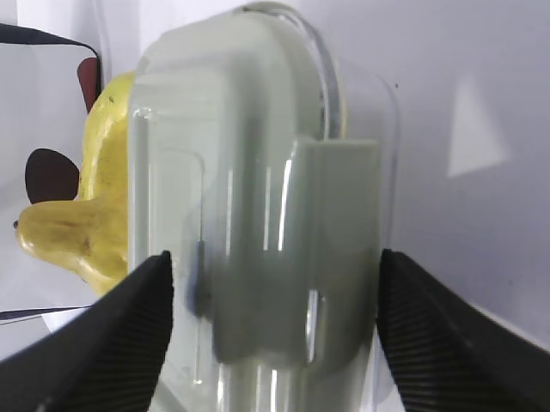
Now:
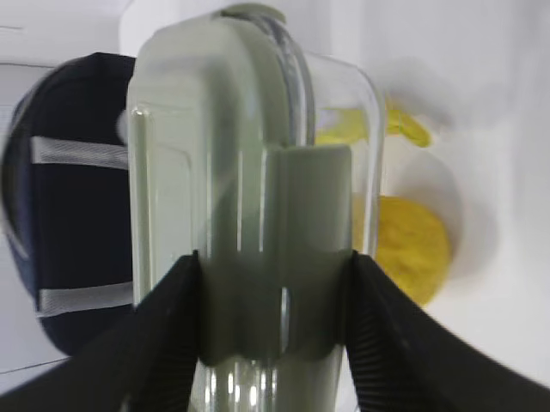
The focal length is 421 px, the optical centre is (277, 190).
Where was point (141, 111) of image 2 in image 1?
moved
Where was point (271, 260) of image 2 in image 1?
moved
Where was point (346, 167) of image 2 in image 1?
moved
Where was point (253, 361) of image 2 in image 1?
moved
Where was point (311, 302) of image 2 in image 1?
moved
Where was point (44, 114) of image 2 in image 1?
out of view
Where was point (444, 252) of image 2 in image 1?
hidden
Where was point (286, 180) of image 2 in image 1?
moved
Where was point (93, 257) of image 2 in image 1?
out of view
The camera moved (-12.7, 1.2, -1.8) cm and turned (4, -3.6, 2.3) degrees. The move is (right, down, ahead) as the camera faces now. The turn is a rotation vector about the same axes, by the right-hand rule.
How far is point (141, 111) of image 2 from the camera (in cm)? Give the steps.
Same point in image 1: it moved, so can't triangulate
Estimated depth ≈ 13.8 cm
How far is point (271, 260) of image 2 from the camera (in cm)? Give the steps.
Same point in image 1: it moved, so can't triangulate
Estimated depth ≈ 9.5 cm
